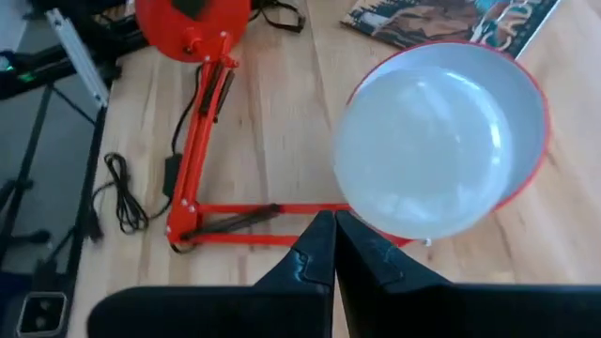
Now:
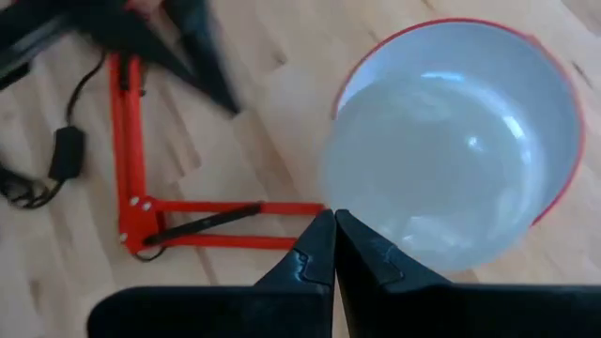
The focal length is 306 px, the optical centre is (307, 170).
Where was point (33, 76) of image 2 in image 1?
[171, 122]
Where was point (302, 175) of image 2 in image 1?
hidden
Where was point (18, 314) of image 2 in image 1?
hidden
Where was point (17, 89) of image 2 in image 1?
[157, 130]
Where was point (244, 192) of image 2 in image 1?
hidden
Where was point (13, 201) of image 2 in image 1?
[122, 220]
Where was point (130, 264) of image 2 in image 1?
hidden
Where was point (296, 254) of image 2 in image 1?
on the gripper
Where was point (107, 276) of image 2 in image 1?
hidden
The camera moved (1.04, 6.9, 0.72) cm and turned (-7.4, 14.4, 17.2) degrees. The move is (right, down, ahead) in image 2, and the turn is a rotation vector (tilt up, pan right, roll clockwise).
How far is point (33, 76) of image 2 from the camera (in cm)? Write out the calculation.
Match in image 1: (171, 122)
Lens distortion: small
Without the rotation = (171, 122) rotated by (7.4, -14.4, -17.2) degrees = (44, 133)
Parallax in y = 133 - 76 = 57 px
Pixels from centre = 133 - 170 = -37 px
Depth = (focal length * move down - pixels from centre * move ahead) / parallax = (306 * 6.9 - (-37) * 0.72) / 57 = (2111.4 - (-26.64)) / 57 = 2138.04 / 57 = 37.5 cm
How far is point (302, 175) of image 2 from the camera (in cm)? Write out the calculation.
Match in image 1: hidden, so can't triangulate
Estimated depth ≈ 29.9 cm
